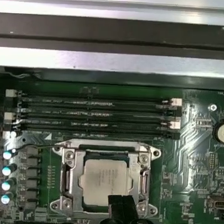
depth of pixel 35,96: 9.1 inches
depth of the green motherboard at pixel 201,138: 9.5 inches
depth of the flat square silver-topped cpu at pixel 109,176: 9.0 inches
